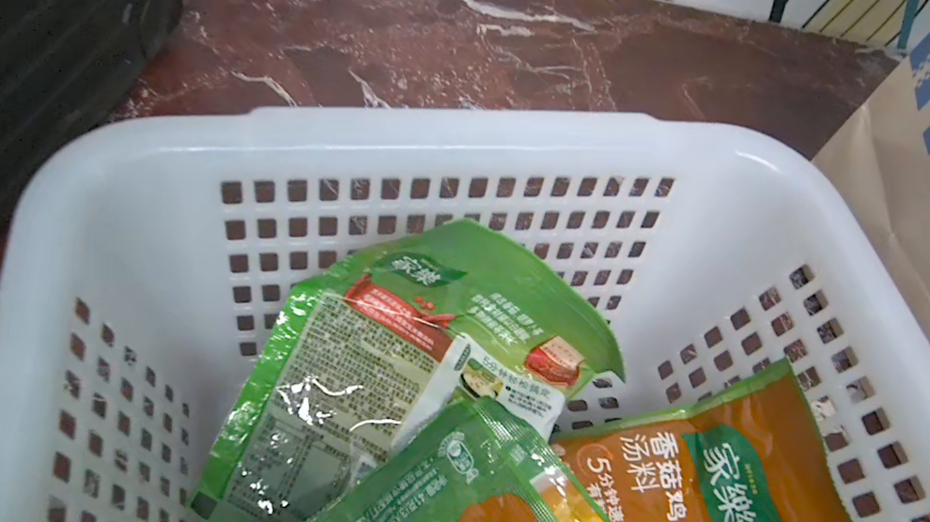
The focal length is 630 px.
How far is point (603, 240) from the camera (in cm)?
24.8
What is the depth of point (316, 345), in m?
0.231
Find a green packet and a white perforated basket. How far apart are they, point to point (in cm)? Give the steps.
Green packet: at (443, 317), depth ≈ 25.1 cm
White perforated basket: at (174, 220), depth ≈ 20.1 cm
Gap in the image plane ≈ 9.2 cm
Depth gap = 25.1 − 20.1 = 5.0 cm
Distance = √(gap in the image plane² + depth gap²) = √(9.2² + 5.0²) = 10.5 cm
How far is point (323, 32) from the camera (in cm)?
37.9
